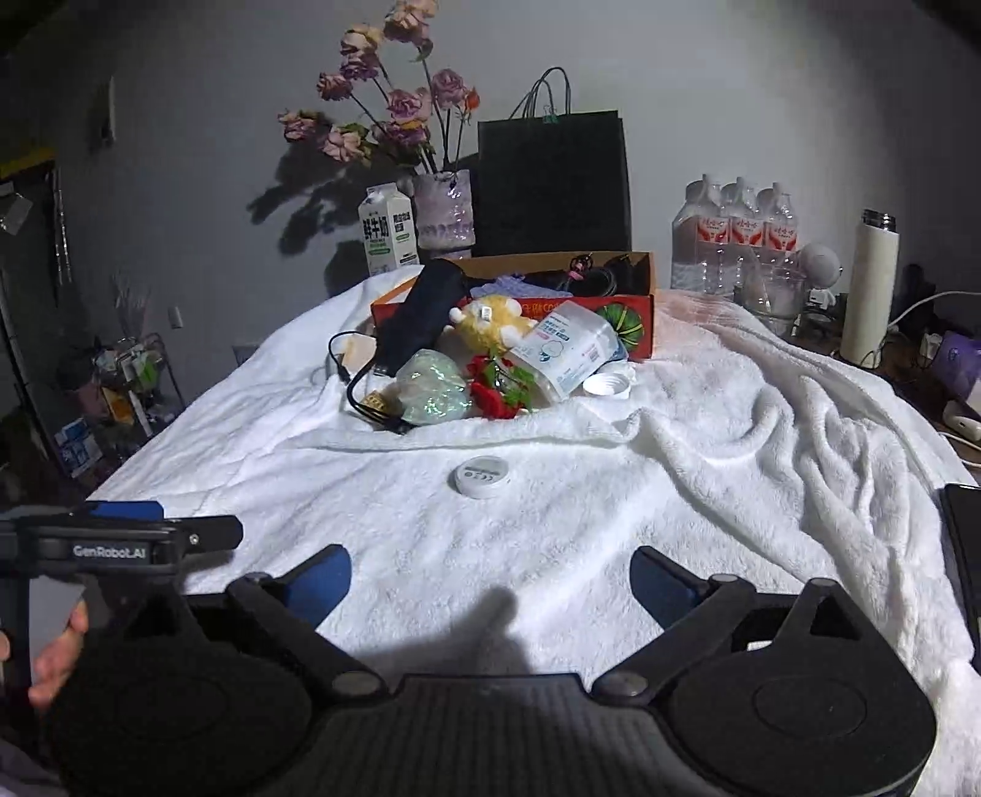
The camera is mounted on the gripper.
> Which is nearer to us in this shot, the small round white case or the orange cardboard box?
the small round white case
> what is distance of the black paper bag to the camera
25.6 inches
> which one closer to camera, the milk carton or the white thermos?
the white thermos
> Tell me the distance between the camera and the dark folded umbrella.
18.0 inches
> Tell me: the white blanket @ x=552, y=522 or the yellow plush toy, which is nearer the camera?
the white blanket
